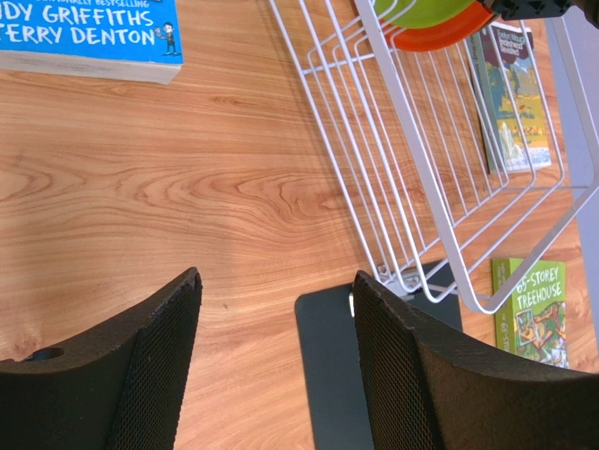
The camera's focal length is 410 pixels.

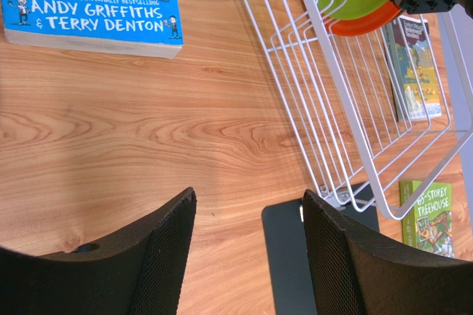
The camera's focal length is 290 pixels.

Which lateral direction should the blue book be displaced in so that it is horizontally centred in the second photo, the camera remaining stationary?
right
